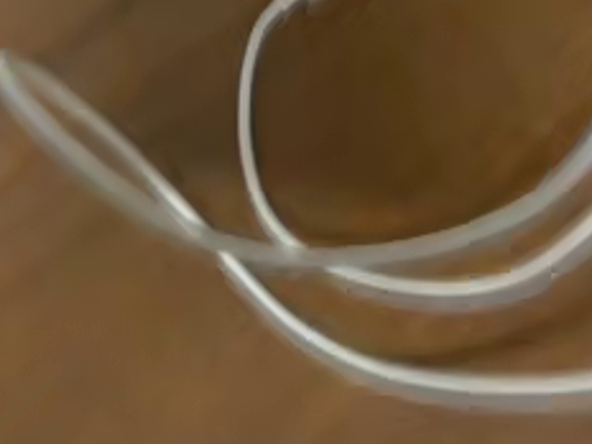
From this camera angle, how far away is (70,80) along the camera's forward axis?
240mm

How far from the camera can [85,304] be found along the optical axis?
0.23 m

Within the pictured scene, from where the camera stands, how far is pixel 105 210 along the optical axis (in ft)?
0.76

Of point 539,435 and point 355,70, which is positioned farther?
point 355,70

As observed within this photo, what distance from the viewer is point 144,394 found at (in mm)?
221

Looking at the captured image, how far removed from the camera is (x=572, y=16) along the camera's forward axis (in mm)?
221

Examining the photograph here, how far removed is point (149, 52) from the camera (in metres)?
0.24

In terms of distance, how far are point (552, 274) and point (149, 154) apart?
0.11m

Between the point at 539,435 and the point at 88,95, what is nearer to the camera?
the point at 539,435

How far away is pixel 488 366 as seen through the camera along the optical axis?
0.21 meters

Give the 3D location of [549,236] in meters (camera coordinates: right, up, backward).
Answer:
(0.062, -0.003, -0.212)

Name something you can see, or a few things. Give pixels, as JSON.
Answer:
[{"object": "white cable", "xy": [481, 253]}]

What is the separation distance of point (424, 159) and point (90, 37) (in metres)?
0.10

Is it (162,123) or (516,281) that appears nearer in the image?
(516,281)

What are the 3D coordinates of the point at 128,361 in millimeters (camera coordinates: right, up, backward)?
(-45, -37, -223)

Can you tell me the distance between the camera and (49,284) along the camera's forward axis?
9.06 inches

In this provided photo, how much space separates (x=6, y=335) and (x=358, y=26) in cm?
13.1
